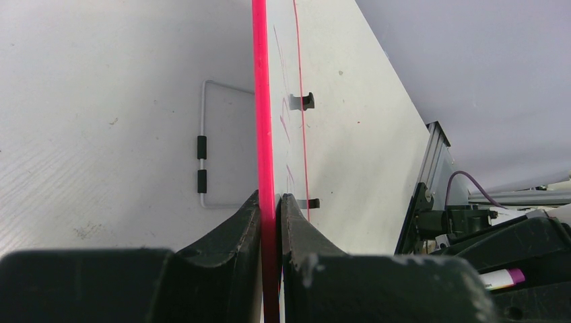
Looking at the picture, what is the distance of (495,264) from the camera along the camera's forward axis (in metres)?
0.202

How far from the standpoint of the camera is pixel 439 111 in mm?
757

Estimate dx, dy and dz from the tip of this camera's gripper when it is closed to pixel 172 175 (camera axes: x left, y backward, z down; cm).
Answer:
(11.3, -15.8, -0.6)

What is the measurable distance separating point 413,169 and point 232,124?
0.482m

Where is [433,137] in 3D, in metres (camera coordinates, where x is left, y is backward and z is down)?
(-0.395, -0.765, -0.073)

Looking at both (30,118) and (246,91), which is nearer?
(30,118)

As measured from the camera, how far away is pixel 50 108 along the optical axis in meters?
0.247

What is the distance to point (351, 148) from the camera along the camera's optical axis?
0.523 m

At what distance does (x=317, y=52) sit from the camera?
499 millimetres

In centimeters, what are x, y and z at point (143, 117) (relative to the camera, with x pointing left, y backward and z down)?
(14.4, -29.6, -4.9)

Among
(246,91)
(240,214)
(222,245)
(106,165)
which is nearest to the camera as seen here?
(222,245)

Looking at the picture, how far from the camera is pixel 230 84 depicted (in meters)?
0.372

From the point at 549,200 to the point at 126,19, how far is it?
1.016 meters

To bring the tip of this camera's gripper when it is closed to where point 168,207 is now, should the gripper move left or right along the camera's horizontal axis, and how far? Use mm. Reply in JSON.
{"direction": "left", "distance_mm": 115}

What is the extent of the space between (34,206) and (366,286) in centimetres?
29.1

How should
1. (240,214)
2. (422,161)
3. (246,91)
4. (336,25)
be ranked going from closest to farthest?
(240,214) < (246,91) < (336,25) < (422,161)

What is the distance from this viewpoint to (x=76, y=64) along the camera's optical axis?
0.866ft

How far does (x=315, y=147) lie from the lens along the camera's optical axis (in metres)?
0.461

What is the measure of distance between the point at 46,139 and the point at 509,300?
0.371 meters

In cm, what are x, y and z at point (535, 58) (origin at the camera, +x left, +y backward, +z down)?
(-50.1, -57.2, -21.2)

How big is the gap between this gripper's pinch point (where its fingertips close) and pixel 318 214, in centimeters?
30.7

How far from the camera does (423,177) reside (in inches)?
27.47

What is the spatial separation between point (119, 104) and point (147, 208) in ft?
0.346

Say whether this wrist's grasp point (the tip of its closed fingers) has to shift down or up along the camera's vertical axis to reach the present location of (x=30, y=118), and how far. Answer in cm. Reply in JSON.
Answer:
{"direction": "up", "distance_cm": 5.5}

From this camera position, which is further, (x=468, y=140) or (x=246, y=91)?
(x=468, y=140)

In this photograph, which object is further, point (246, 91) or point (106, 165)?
point (246, 91)

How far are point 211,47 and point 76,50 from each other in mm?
146
